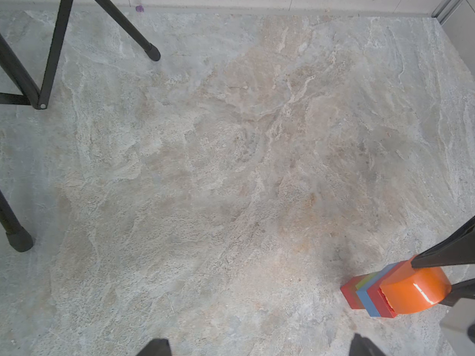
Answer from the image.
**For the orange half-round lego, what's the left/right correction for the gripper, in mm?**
Right by 150 millimeters

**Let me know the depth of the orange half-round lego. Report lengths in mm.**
249 millimeters

